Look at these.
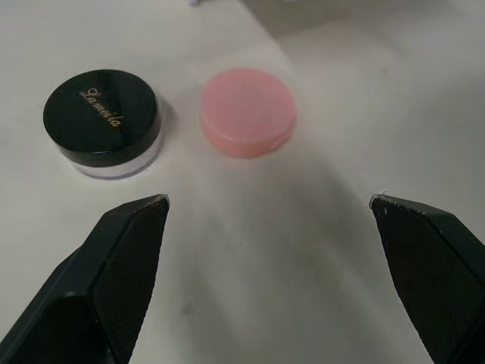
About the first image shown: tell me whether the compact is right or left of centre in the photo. left
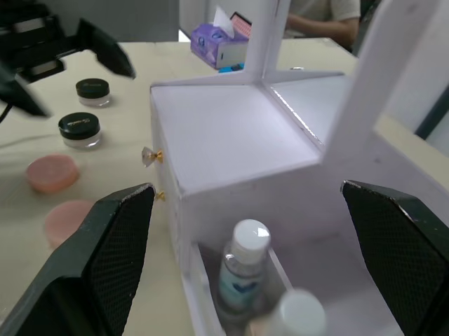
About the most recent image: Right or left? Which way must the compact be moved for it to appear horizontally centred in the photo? right
